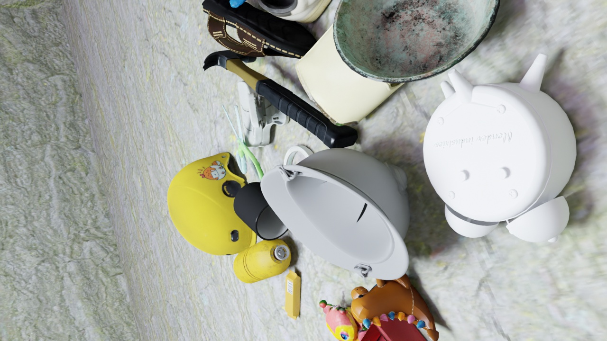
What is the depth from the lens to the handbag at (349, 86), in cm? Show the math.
Edge pixels: (309, 49), (374, 109)
Actual size parallel to the image plane ≈ 10.9 cm
Size in the image = √((374 − 309)² + (109 − 49)²) = 88 px
Focal length ≈ 440 px
Distance = focal length × actual size / size in the image = 440 × 10.9 / 88 = 54.5 cm
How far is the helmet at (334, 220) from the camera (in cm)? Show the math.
Edge pixels: (262, 192), (407, 192)
Actual size parallel to the image plane ≈ 18.5 cm
Size in the image = 407 − 262 = 145 px
Distance = focal length × actual size / size in the image = 440 × 18.5 / 145 = 56.1 cm
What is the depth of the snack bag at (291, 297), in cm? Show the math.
Edge pixels: (293, 271), (292, 318)
Actual size parallel to the image plane ≈ 8.7 cm
Size in the image = √((293 − 292)² + (318 − 271)²) = 47 px
Distance = focal length × actual size / size in the image = 440 × 8.7 / 47 = 81.4 cm
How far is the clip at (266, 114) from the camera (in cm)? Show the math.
Edge pixels: (237, 82), (287, 123)
Actual size parallel to the image plane ≈ 11.5 cm
Size in the image = √((287 − 237)² + (123 − 82)²) = 65 px
Distance = focal length × actual size / size in the image = 440 × 11.5 / 65 = 77.8 cm
